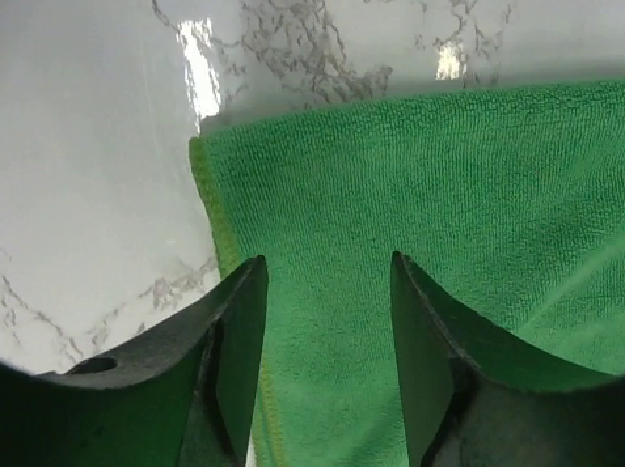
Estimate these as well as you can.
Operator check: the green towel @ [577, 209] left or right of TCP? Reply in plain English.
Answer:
Should be right.
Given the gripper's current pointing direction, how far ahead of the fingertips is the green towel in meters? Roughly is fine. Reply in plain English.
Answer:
That'd be 0.03m.
